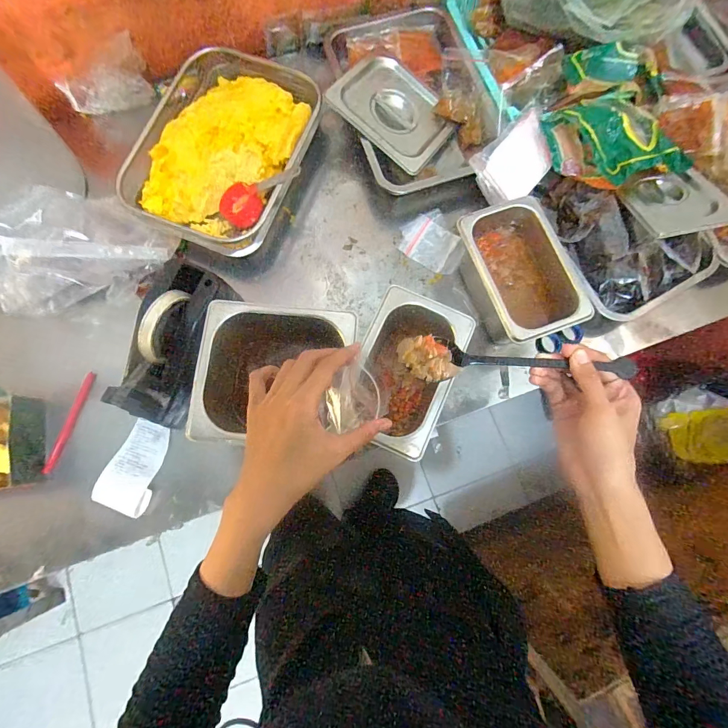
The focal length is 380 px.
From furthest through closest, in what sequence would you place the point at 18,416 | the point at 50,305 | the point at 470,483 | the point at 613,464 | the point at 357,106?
the point at 470,483, the point at 357,106, the point at 50,305, the point at 18,416, the point at 613,464

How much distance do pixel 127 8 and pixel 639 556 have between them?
0.861 meters

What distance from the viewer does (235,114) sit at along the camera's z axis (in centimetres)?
54.1

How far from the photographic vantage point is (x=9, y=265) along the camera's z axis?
0.466m

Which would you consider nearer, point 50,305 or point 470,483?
point 50,305

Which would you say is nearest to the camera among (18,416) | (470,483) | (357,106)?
(18,416)

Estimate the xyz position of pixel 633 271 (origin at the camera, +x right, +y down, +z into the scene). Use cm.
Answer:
(36.3, -12.5, 51.3)

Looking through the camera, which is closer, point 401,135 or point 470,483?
point 401,135

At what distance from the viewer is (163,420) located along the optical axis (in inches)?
18.33

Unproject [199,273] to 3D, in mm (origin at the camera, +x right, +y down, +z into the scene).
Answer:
(-193, -106, 449)

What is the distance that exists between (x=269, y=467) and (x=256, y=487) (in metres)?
0.019

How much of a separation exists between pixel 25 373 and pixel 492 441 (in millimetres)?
1245

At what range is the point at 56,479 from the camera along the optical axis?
483 millimetres

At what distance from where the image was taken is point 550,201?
546mm

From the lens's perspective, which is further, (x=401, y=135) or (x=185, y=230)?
(x=401, y=135)

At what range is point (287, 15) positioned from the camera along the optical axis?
0.590 m

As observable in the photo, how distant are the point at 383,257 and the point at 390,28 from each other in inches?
14.90

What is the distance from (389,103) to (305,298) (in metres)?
0.328

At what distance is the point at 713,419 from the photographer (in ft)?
3.032

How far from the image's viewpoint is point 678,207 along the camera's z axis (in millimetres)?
484

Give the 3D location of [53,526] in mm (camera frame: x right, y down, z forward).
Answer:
(-390, 204, 479)

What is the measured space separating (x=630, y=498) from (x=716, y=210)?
0.395 m

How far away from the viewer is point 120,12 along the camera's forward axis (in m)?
0.520
